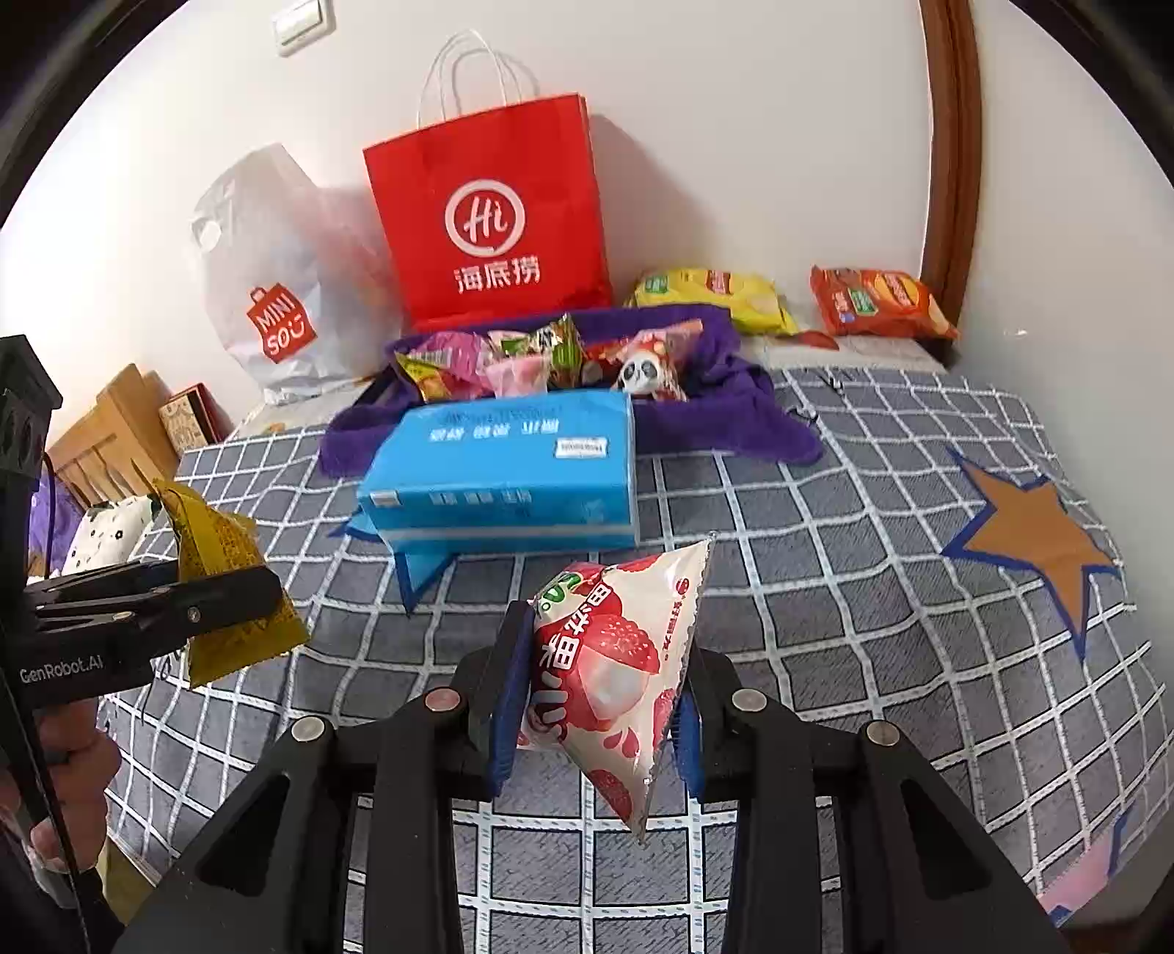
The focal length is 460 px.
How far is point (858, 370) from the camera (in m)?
0.362
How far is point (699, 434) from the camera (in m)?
0.301
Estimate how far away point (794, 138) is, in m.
0.375
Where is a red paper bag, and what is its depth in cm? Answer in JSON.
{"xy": [486, 203], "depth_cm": 37.4}
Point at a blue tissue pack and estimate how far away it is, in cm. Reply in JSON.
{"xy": [503, 475], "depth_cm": 22.6}
